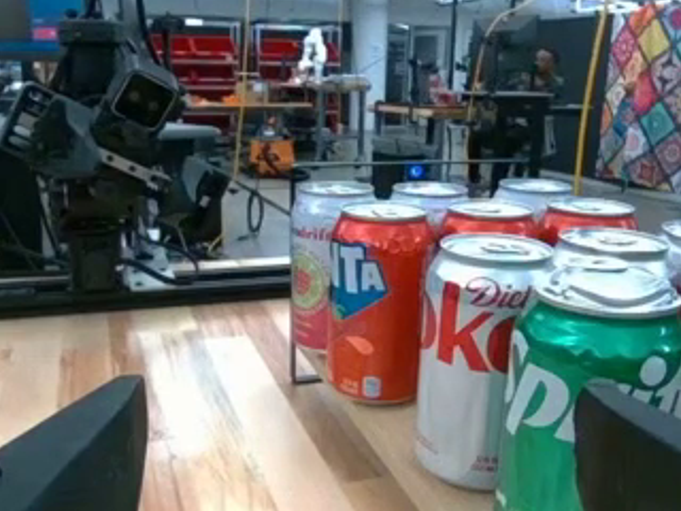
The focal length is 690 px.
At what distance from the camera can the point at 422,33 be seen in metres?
5.186

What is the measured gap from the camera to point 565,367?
0.270m

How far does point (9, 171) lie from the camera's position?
1.264 m

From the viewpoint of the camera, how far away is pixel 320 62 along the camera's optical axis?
5.012m

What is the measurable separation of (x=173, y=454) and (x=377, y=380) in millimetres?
154

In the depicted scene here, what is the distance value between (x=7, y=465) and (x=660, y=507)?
77 mm

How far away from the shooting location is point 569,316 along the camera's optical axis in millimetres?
275

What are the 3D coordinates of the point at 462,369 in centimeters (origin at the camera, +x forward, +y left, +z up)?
(34.1, -6.1, -5.7)

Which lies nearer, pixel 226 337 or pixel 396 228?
pixel 396 228

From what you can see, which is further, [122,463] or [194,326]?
[194,326]

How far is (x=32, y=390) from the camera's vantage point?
0.559 metres

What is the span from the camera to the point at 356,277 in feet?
1.380

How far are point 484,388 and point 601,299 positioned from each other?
90 mm

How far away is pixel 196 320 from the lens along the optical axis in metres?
0.697

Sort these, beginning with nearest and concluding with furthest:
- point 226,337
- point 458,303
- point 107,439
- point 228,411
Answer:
1. point 107,439
2. point 458,303
3. point 228,411
4. point 226,337

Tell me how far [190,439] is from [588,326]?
312 millimetres

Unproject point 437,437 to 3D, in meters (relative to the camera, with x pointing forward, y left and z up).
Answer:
(0.362, -0.051, -0.097)

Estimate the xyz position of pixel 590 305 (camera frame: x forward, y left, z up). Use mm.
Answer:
(270, -97, -20)

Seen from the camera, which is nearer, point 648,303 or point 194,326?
point 648,303

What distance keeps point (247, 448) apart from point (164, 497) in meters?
0.075

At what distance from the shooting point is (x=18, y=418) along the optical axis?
51.3 cm

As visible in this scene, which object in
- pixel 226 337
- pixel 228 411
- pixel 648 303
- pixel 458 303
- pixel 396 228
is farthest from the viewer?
pixel 226 337

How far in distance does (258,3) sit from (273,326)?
476.8cm
